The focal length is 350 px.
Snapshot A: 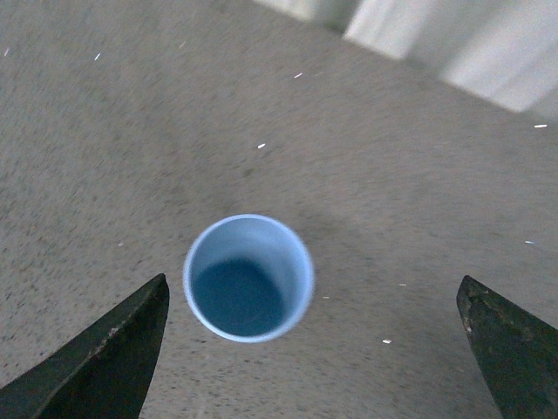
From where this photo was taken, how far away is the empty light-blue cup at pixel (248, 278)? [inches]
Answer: roughly 12.4 inches
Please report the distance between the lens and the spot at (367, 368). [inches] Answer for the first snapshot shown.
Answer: roughly 11.9 inches
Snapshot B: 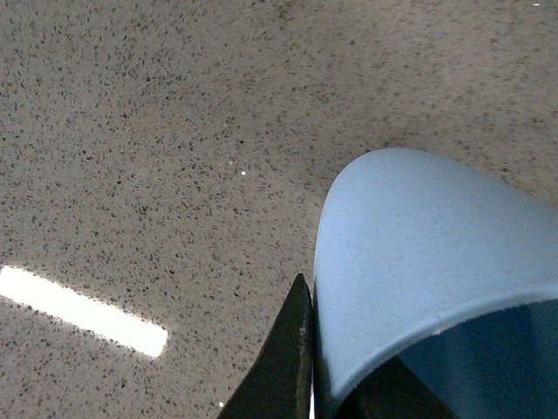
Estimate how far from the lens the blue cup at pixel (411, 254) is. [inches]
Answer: roughly 2.7 inches
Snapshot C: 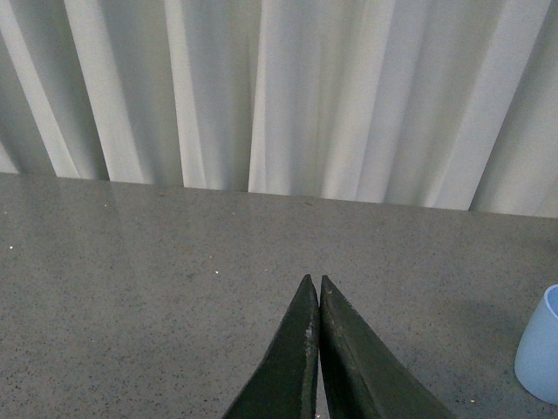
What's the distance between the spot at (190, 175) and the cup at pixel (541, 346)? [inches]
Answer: roughly 22.8 inches
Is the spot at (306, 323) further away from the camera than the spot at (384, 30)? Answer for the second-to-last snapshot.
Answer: no
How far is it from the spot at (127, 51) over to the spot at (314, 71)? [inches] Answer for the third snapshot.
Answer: roughly 11.8 inches
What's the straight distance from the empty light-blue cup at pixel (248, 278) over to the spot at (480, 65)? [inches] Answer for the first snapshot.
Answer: roughly 15.0 inches
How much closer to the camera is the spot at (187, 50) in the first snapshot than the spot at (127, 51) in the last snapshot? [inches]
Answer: 5.0 inches
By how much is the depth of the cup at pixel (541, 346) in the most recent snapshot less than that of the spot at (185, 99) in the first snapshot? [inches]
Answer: 2.8 inches
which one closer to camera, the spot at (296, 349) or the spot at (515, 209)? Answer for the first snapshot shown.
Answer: the spot at (296, 349)
